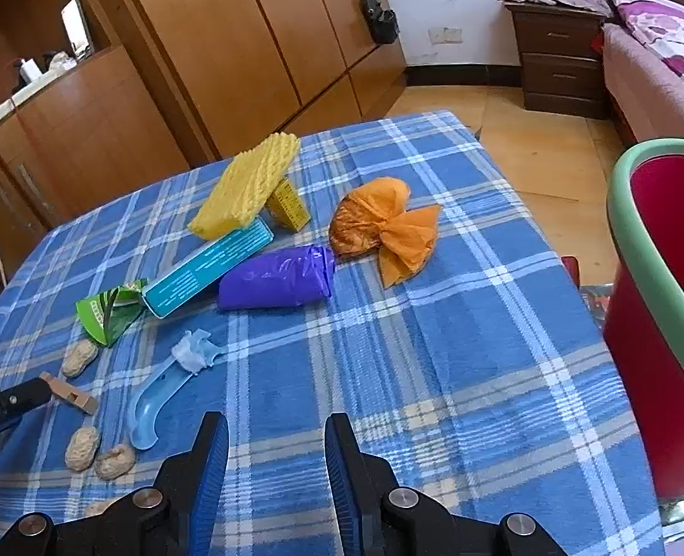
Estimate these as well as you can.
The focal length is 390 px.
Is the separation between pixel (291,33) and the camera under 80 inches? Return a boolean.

true

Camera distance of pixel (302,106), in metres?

Approximately 1.128 metres.

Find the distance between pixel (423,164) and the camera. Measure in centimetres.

The camera is 31.2 centimetres from pixel (423,164).

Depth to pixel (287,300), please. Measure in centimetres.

Estimated at 21.7 centimetres.

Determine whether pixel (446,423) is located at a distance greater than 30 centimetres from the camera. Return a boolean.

false

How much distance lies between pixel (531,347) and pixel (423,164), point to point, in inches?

It's about 7.5 inches.

